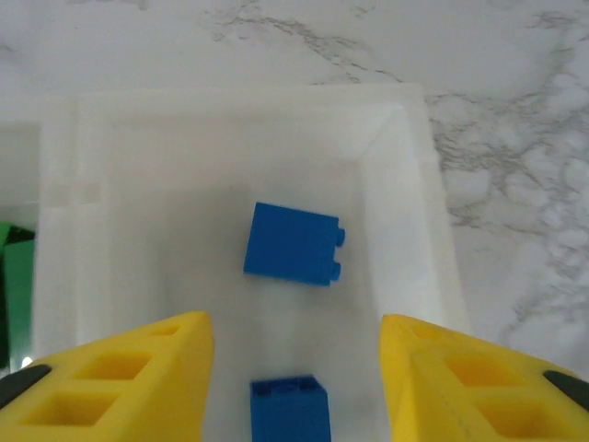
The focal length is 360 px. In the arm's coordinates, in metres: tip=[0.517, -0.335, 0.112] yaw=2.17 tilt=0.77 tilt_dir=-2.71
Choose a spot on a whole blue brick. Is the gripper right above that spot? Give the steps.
Whole blue brick: pixel (293, 244)
Where the gripper would land: (269, 320)
Error right in the image ≈ 0.007 m
Error up in the image ≈ 0.033 m
Image right, in the arm's axes = (cos(yaw), sin(yaw)) = (cos(2.17), sin(2.17)) = (-0.564, 0.826)
Image up, in the arm's axes = (-sin(yaw), cos(yaw)) = (-0.826, -0.564)
Move = error right · image right + error up · image up = 0.007 · (-0.564, 0.826) + 0.033 · (-0.826, -0.564) = (-0.031, -0.013) m
Goal = tip + move = (0.517, -0.335) + (-0.031, -0.013) = (0.486, -0.348) m
Distance to move = √((-0.031)² + (-0.013)²) = 0.034 m
Lined up (within 0.02 m)? 0.034 ≥ 0.02, so no
